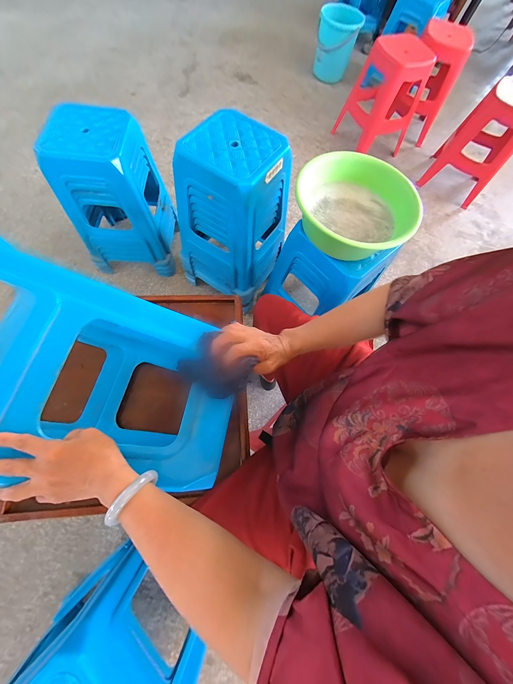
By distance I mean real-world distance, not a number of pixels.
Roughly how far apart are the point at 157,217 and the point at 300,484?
1183 millimetres

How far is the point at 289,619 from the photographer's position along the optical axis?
20.4 centimetres

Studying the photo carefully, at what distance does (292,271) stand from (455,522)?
0.806 metres

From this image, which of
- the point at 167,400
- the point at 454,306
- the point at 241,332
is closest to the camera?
the point at 454,306

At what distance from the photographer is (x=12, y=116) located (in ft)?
5.351

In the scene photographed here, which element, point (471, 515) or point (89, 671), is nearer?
point (471, 515)

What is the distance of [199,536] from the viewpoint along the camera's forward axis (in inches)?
11.15

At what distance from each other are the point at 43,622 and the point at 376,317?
1.441m

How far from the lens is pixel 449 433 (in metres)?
0.201

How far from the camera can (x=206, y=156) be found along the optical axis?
686 millimetres

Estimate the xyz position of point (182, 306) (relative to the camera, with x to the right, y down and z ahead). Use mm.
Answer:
(-244, -117, 787)

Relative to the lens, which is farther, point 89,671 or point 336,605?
point 89,671

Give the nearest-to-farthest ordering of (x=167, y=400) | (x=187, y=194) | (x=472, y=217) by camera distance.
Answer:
(x=167, y=400), (x=187, y=194), (x=472, y=217)

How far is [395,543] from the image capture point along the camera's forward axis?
7.57 inches

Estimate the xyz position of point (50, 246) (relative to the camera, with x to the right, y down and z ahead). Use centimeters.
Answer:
(-111.6, -51.5, 130.1)

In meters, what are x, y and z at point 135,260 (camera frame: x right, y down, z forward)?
(-0.610, -0.413, 1.214)

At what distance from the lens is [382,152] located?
1931 mm

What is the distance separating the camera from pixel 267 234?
98.2cm

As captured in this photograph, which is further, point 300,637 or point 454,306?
point 454,306

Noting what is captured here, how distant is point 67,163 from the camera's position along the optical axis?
0.793 meters

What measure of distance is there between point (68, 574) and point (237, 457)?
2.770ft

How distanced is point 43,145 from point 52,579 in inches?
59.15

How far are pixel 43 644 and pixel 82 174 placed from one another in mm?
1360
